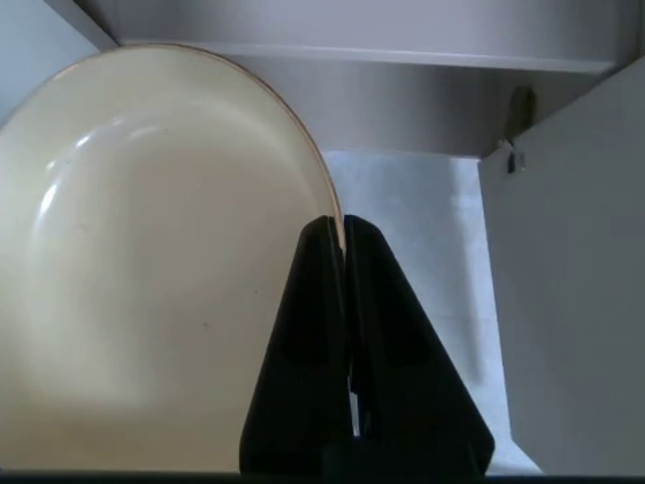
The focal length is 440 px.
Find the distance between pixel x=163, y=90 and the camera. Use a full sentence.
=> Seen from the camera, pixel x=163, y=90 lies at a depth of 6.7 inches.
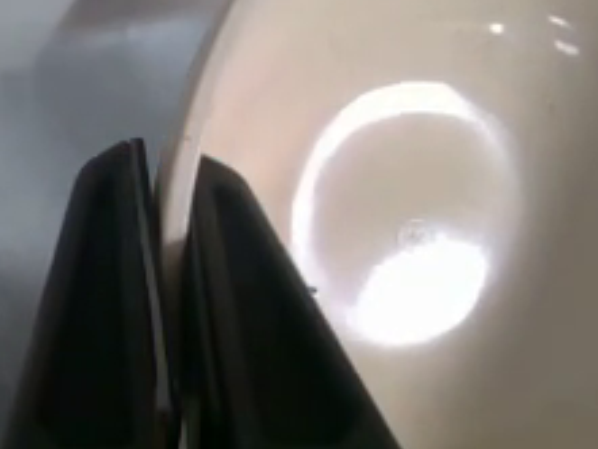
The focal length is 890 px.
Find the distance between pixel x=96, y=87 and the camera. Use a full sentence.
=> Seen from the camera, pixel x=96, y=87 lies at a depth of 31.3 inches.
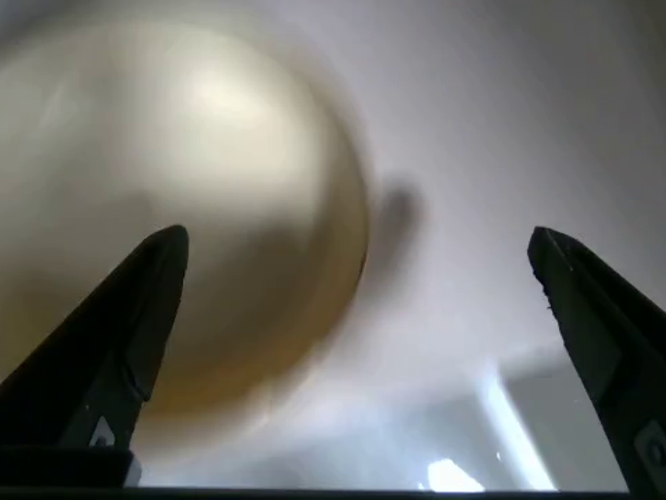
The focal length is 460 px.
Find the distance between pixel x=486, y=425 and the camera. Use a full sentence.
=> Seen from the camera, pixel x=486, y=425 lies at a depth of 22.1 inches.
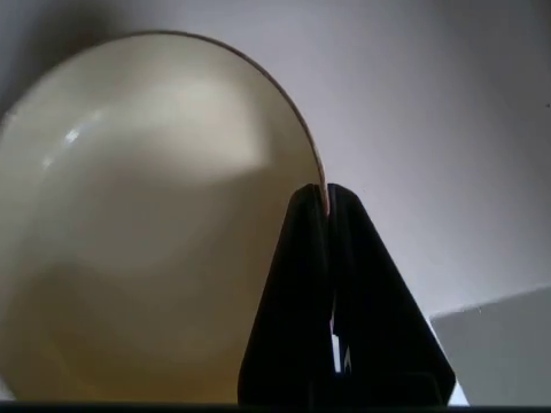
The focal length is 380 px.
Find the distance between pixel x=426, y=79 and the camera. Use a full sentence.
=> Seen from the camera, pixel x=426, y=79 lies at a depth of 7.6 inches.
